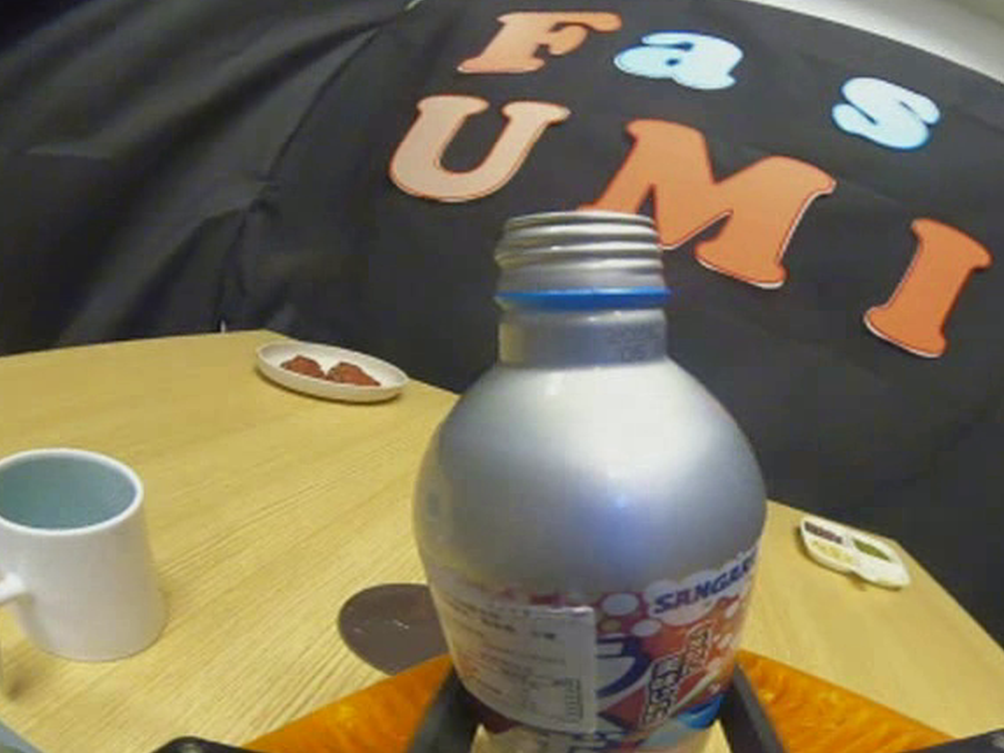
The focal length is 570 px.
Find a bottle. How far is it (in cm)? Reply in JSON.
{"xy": [592, 495], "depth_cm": 8.7}
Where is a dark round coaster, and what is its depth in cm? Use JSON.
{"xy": [390, 623], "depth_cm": 29.9}
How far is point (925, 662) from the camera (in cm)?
46.0
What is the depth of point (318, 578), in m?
0.31
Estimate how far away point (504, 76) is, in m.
0.87
